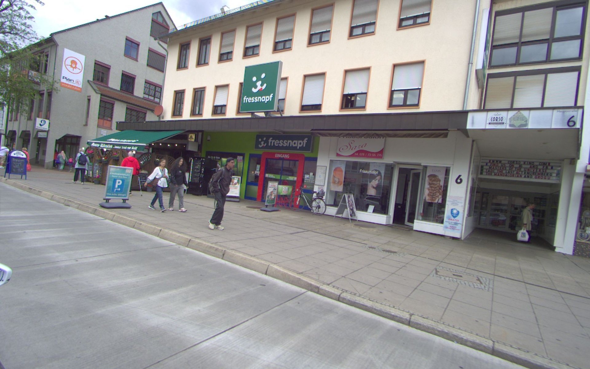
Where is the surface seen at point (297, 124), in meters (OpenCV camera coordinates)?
(0.05, -2.53, 11.63)

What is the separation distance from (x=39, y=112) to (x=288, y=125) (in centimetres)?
2727

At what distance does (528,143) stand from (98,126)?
29705mm

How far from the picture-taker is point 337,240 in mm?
7875

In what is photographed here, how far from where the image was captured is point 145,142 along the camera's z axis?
14348mm

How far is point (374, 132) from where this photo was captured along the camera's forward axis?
34.1ft

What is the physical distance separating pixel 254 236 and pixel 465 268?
465cm

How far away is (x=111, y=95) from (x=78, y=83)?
244 cm

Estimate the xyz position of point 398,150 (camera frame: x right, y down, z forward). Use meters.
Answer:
(3.81, -1.50, 11.27)

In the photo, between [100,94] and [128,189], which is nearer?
[128,189]

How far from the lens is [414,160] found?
10.9 metres

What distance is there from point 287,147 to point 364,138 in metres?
3.87

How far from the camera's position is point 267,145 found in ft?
49.0

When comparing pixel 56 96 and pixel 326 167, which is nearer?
pixel 326 167

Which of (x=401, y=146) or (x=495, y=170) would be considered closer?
(x=401, y=146)

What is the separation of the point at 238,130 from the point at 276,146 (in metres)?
2.77

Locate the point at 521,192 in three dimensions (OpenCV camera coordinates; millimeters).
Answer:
(12495, 0, 16840)

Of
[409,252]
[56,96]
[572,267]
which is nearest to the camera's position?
[409,252]

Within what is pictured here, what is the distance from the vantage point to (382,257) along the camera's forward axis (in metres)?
6.55

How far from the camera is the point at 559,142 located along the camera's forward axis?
9.12m

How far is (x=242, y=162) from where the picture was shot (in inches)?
636

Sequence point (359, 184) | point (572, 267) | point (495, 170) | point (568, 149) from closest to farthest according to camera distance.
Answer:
1. point (572, 267)
2. point (568, 149)
3. point (495, 170)
4. point (359, 184)

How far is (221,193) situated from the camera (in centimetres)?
728
